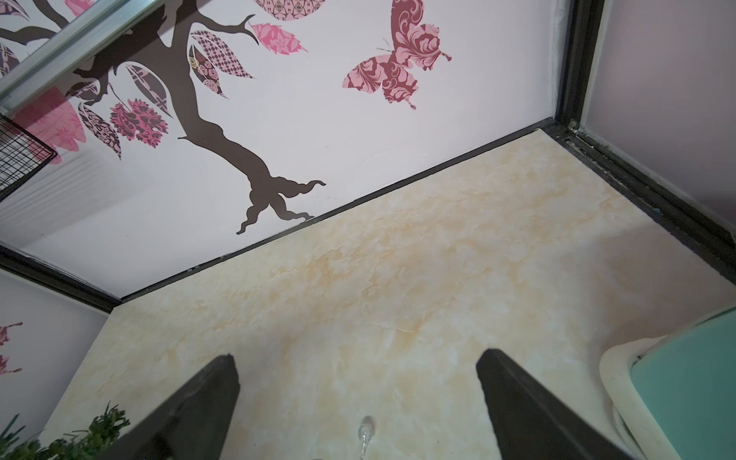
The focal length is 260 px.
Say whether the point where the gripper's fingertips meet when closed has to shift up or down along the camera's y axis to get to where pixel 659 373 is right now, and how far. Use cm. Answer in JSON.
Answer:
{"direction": "down", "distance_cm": 5.1}

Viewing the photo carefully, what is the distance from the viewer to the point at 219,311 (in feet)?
1.75

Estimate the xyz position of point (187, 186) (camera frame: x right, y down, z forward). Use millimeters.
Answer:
(-363, -68, 547)

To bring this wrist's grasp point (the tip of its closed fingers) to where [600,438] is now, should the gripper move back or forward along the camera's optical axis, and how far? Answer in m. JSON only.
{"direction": "back", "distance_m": 0.039}

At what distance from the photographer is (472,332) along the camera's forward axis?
0.32 m

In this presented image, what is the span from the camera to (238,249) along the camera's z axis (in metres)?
0.67

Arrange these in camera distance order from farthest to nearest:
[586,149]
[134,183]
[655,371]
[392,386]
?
[134,183]
[586,149]
[392,386]
[655,371]

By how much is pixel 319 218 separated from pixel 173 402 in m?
0.55

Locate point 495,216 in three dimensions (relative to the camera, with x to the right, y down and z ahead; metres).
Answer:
(0.218, -0.008, 0.409)

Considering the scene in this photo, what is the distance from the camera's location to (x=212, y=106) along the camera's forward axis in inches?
17.97

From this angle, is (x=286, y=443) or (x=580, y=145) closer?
(x=286, y=443)

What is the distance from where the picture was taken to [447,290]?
1.210 feet

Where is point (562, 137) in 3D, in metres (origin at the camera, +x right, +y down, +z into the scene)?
(0.374, -0.144, 0.472)

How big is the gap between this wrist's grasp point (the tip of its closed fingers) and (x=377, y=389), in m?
0.28

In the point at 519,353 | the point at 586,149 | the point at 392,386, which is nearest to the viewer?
the point at 519,353

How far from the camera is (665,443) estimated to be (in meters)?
0.19

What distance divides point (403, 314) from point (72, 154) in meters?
0.65

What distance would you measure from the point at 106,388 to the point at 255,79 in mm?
649

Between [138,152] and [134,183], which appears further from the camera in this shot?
[134,183]

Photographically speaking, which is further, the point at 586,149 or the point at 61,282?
the point at 61,282

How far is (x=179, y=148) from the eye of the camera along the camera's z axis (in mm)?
496

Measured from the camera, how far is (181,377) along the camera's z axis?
465 mm

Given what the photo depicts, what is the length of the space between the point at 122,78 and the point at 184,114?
0.09 m

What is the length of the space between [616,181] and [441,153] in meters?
0.28

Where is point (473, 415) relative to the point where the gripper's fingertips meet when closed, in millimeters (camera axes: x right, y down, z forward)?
(121, 142, 179)

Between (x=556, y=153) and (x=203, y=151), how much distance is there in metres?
0.64

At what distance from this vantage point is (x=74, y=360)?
64.5 cm
